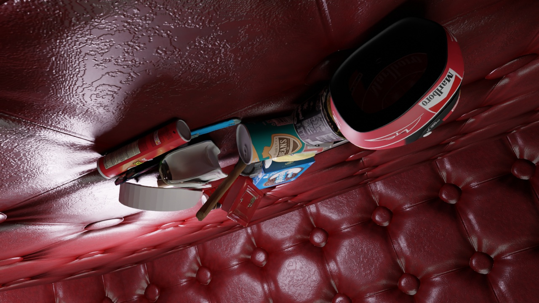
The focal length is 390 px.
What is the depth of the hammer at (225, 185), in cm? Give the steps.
Edge pixels: (243, 161), (198, 219)
Physical span across the view ≈ 18.0 cm
Span in the image = √((243 - 198)² + (219 - 161)²) = 73 px
Depth = focal length · physical span / span in the image = 390 · 18.0 / 73 = 96.2 cm
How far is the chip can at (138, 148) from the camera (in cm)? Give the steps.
Edge pixels: (98, 172), (189, 127)
Physical span across the view ≈ 21.6 cm
Span in the image = √((189 - 98)² + (172 - 127)²) = 102 px
Depth = focal length · physical span / span in the image = 390 · 21.6 / 102 = 82.6 cm
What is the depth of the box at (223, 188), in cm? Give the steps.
Edge pixels: (196, 214), (260, 161)
Physical span across the view ≈ 25.3 cm
Span in the image = √((260 - 196)² + (214 - 161)²) = 83 px
Depth = focal length · physical span / span in the image = 390 · 25.3 / 83 = 118.9 cm
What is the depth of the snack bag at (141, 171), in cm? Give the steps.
Edge pixels: (114, 182), (163, 157)
Physical span across the view ≈ 13.2 cm
Span in the image = √((163 - 114)² + (182 - 157)²) = 55 px
Depth = focal length · physical span / span in the image = 390 · 13.2 / 55 = 93.6 cm
